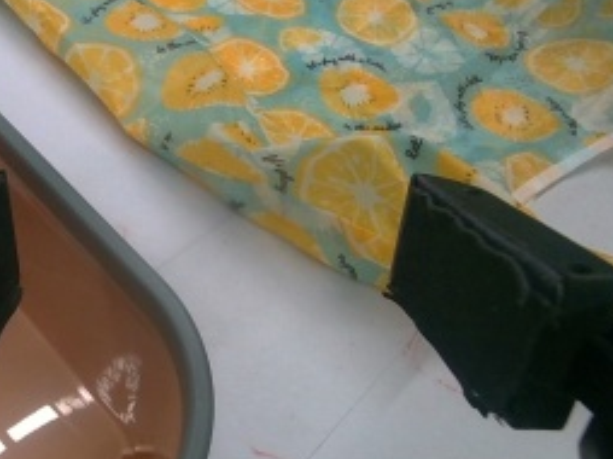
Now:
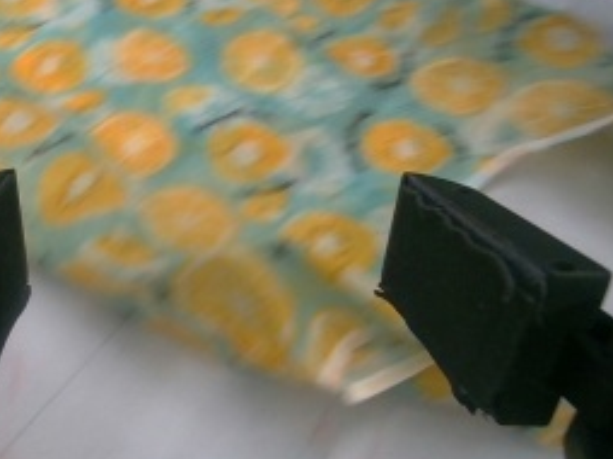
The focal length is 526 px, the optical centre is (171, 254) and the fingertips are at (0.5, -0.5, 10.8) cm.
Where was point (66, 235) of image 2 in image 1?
[192, 119]
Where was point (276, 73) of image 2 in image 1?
[389, 30]
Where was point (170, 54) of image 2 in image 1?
out of view
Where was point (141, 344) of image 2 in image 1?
[248, 234]
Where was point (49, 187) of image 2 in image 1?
[177, 78]
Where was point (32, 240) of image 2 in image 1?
[156, 123]
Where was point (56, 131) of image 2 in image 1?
[182, 36]
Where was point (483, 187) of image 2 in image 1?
[592, 161]
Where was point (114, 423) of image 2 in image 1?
[217, 299]
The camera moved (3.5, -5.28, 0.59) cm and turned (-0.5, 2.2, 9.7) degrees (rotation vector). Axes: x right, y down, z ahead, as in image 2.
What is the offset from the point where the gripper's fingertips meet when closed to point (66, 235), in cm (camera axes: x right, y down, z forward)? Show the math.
Same point in image 1: (192, 119)
Lens distortion: small
With the camera's turn undone = (192, 119) rotated by (0.5, -2.2, -9.7) degrees = (148, 114)
Shift in y = 114 - 235 = -121 px
Pixels from centre = 114 - 254 = -140 px
Depth = (focal length · move down - pixels from centre · move ahead) / shift = (526 · (-5.28) - (-140) · 0.59) / (-121) = (-2777.28 - (-82.6)) / (-121) = -2694.68 / (-121) = 22.3 cm
Right of the camera = (x - centre x) · depth / focal length = (66 - 171) · 22.3 / 526 = -4.5 cm
Down from the camera = (y - centre y) · depth / focal length = (235 - 254) · 22.3 / 526 = -0.8 cm
Offset = (right, down, depth) - fingertips = (-4.5, -0.8, 22.3) - (0.5, -0.5, 10.8) = (-5.0, -0.3, 11.5) cm
Between the fingers? no
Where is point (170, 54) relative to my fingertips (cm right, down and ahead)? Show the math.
Same point in image 1: out of view, so can't triangulate
Depth ≈ 33.0 cm
Right of the camera = (x - centre x) · depth / focal length = (170 - 171) · 33.0 / 526 = -0.1 cm
Down from the camera = (y - centre y) · depth / focal length = (54 - 254) · 33.0 / 526 = -12.5 cm
Offset = (right, down, depth) - fingertips = (-0.1, -12.5, 33.0) - (0.5, -0.5, 10.8) = (-0.6, -12.0, 22.2) cm
Between the fingers? no
